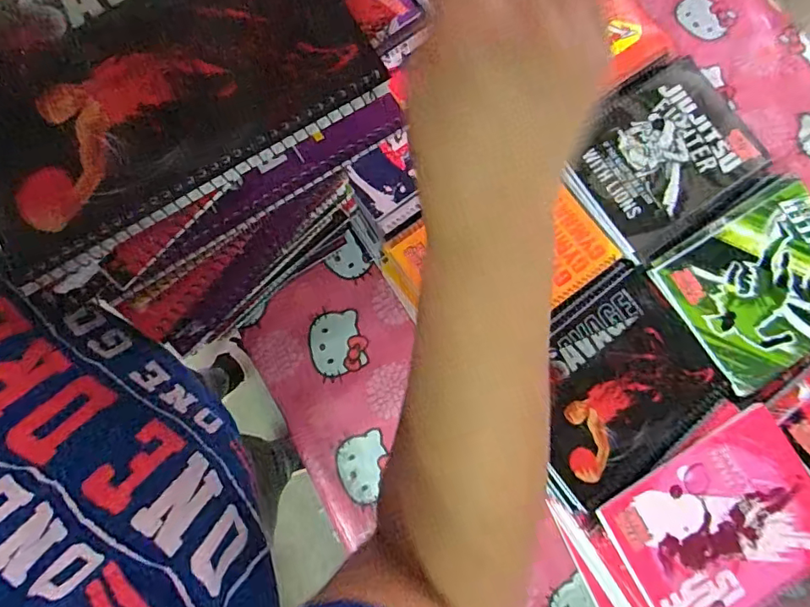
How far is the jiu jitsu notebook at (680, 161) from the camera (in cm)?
55.8
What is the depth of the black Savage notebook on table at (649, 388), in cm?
51.3
